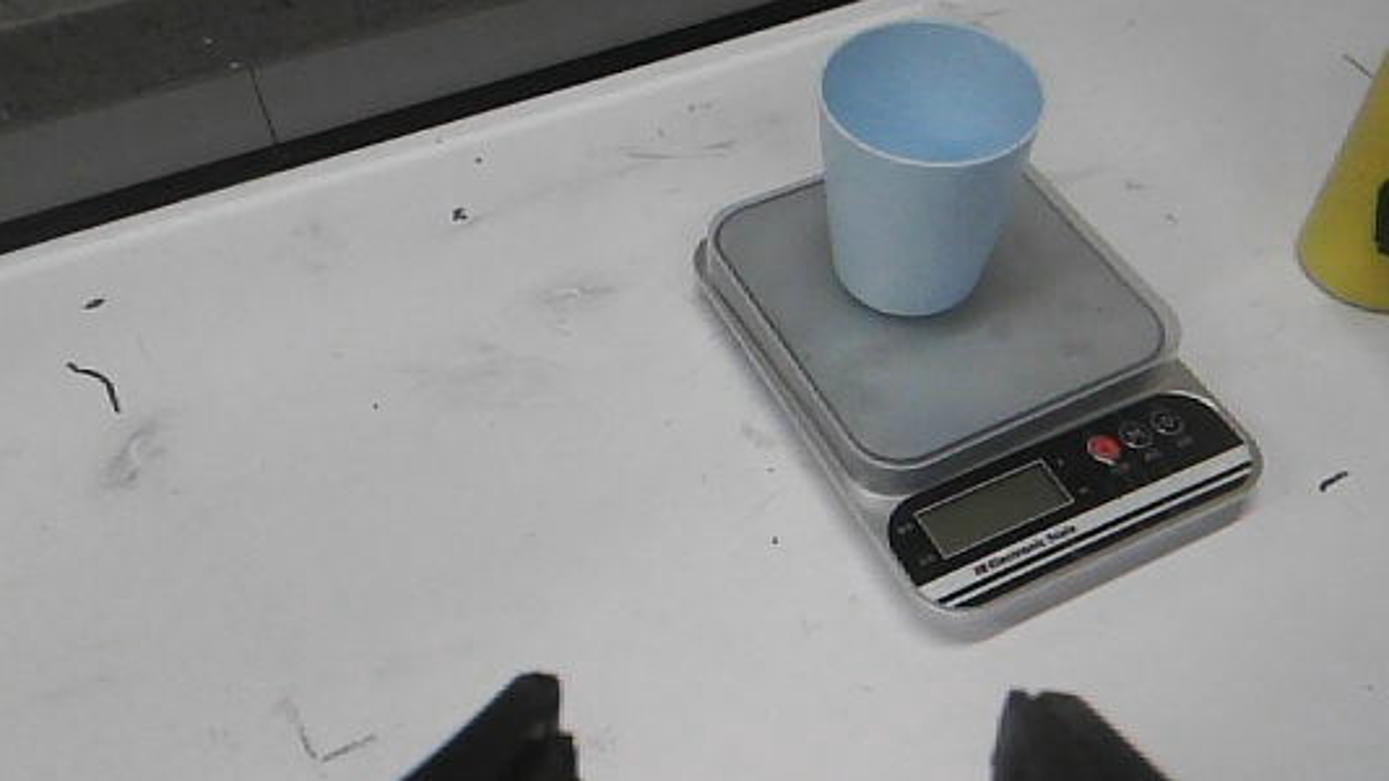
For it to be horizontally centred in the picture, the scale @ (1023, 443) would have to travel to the left.
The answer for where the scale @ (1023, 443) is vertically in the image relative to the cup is down.
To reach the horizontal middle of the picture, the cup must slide left.
